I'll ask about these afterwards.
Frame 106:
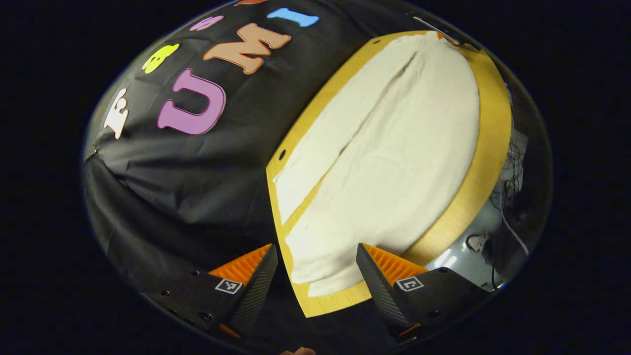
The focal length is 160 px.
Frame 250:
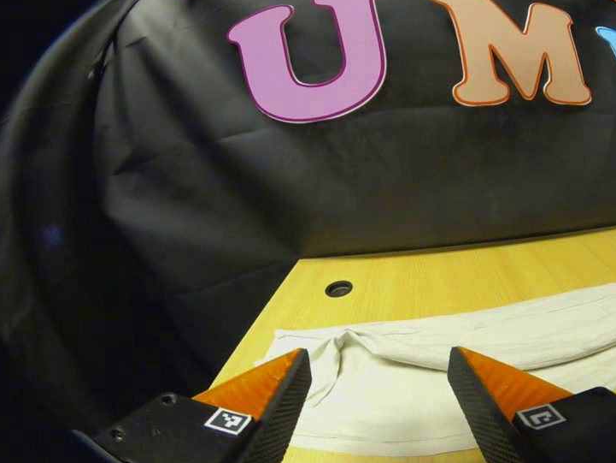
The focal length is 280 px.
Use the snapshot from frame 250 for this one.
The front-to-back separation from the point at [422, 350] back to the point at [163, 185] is 29.0 cm.
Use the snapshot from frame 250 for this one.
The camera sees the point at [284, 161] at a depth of 51.1 cm.
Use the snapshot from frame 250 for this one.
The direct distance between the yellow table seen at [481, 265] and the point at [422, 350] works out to 27.2 cm.
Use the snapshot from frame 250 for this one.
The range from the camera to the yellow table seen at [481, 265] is 43.6 cm.
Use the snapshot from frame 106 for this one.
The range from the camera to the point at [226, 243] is 62.2 cm.
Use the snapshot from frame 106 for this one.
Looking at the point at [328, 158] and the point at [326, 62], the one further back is the point at [326, 62].
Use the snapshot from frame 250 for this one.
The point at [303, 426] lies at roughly 23.6 cm from the camera.
